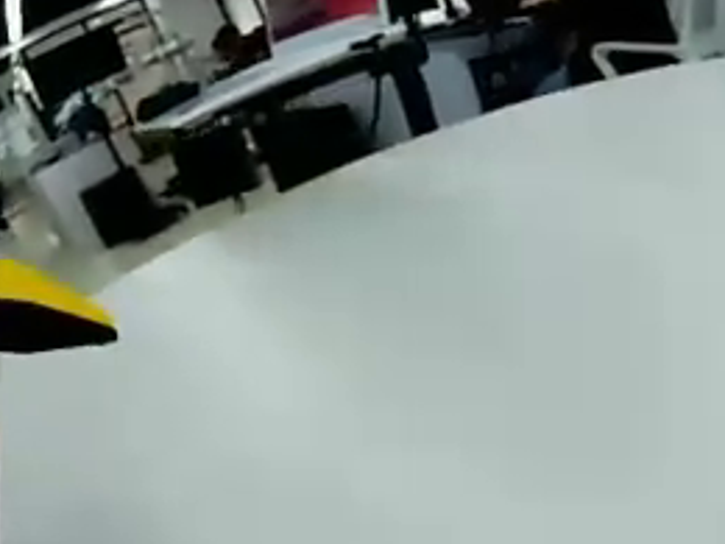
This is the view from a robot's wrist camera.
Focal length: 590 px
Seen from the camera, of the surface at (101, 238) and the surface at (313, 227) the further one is the surface at (101, 238).
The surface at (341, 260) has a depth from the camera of 0.361 m.
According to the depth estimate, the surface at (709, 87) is 0.641 m from the camera.
